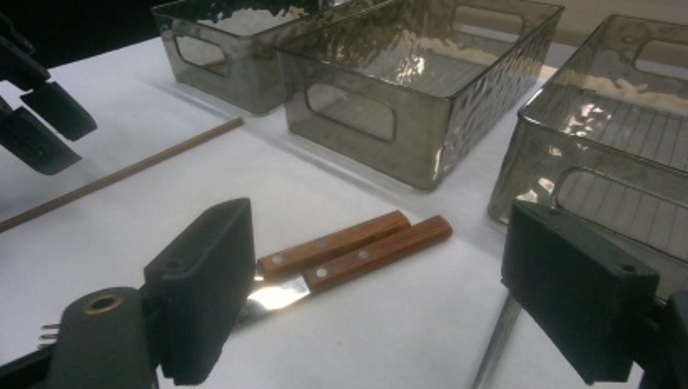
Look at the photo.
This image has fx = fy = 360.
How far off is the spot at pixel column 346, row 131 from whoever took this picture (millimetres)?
Roughly 283 mm from the viewpoint.

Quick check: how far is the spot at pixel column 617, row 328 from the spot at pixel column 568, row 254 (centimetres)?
It comes to 1.6 cm.

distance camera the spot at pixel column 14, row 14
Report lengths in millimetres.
Estimated at 561 mm.

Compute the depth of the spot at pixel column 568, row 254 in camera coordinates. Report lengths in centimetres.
Somewhere near 7.7 cm.

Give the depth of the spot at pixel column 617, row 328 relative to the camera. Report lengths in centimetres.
The depth is 6.7 cm.

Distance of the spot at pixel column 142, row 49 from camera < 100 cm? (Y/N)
Y

